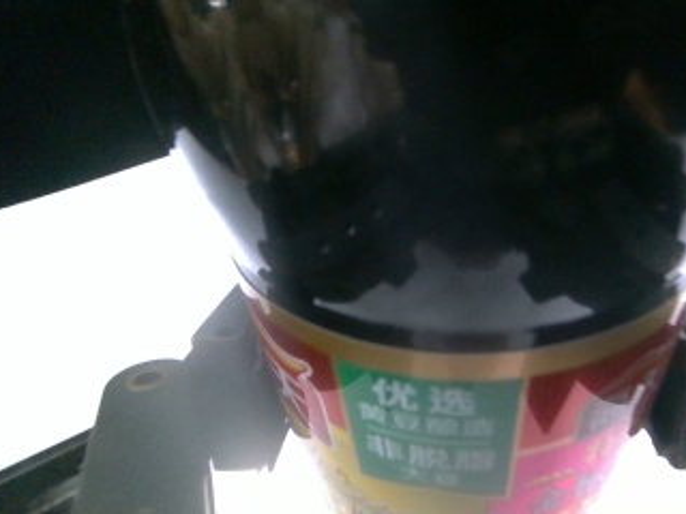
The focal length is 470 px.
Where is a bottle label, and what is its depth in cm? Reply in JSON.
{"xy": [446, 433], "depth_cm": 6.0}
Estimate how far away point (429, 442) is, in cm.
6.1
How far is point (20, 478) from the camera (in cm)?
6.0
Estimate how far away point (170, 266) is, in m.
0.28
